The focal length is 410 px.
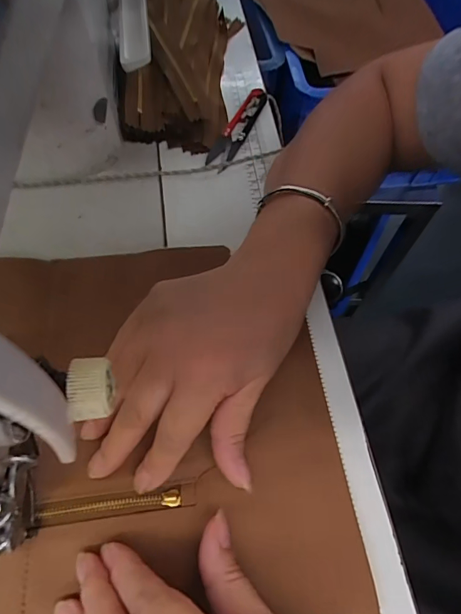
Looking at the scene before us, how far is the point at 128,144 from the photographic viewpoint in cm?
36.6

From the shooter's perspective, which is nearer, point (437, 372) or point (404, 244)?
point (437, 372)

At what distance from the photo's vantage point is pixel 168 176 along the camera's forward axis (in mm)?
350

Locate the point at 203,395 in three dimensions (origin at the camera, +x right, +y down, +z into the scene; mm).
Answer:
(-13, 43, 198)

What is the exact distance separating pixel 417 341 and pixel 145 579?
357 mm

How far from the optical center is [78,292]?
0.984ft

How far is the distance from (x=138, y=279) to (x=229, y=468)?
0.523 ft

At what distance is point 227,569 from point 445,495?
11.39 inches

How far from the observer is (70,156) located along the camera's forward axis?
0.324 m

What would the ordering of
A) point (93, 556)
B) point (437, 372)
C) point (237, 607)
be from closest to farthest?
point (237, 607)
point (93, 556)
point (437, 372)

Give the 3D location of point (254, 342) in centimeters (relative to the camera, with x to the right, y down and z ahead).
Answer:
(1.3, 1.8, 21.2)

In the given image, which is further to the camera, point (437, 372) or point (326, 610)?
point (437, 372)

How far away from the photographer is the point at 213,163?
1.159 ft

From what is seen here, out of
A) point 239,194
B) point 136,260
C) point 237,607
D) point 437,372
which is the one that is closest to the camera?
point 237,607

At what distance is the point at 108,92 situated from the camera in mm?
313

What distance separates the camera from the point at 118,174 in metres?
0.346

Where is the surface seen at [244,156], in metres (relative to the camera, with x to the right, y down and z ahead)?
(0.012, -0.133, 0.362)

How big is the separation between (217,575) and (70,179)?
0.304 m

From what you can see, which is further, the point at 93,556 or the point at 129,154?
the point at 129,154

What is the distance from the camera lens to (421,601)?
324 mm

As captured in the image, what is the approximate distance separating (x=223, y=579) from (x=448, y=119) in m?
0.306

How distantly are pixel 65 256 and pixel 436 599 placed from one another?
1.316 feet

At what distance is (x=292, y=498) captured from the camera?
0.752ft
